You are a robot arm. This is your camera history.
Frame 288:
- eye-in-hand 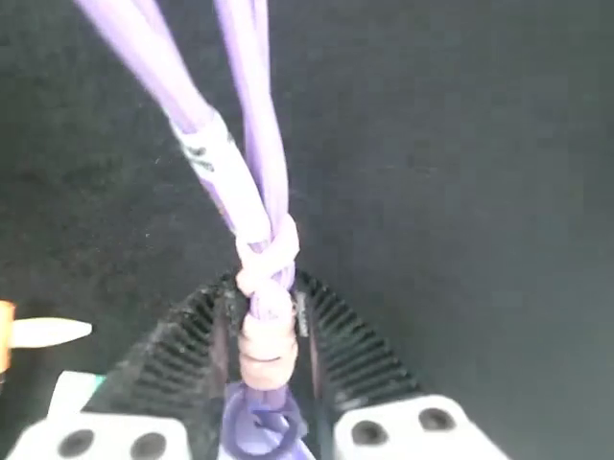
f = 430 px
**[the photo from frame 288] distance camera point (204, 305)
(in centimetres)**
11.0 cm

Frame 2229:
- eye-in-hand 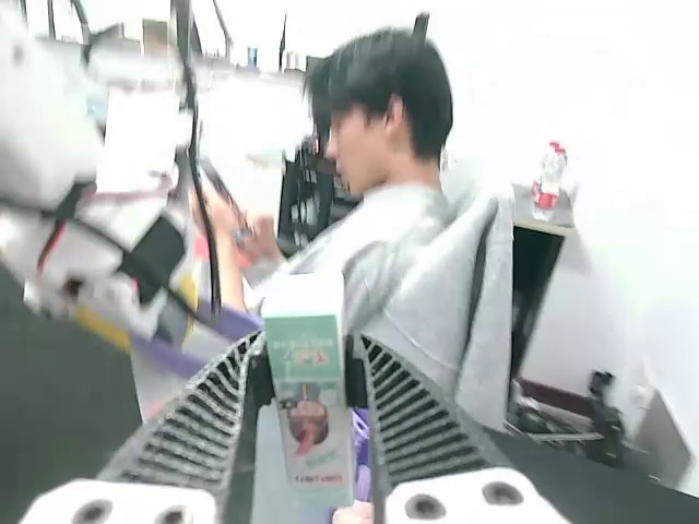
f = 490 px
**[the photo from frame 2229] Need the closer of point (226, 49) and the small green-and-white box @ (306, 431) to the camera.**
The small green-and-white box @ (306, 431)

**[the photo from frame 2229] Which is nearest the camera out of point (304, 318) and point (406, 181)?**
Point (304, 318)

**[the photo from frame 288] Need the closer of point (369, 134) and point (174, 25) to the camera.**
Point (174, 25)

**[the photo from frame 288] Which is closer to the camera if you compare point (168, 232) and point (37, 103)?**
Point (37, 103)

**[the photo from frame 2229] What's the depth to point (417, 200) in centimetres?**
70.2 cm

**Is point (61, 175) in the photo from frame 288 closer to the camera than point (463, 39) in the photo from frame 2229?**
Yes

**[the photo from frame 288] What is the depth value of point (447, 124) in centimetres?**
20.4 cm

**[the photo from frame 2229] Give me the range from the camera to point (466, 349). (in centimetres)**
63.6 cm

